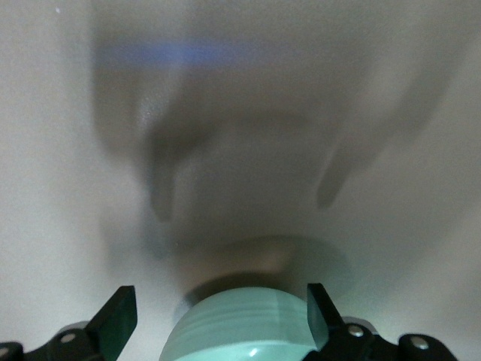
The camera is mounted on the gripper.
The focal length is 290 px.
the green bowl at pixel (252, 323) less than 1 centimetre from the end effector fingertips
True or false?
false

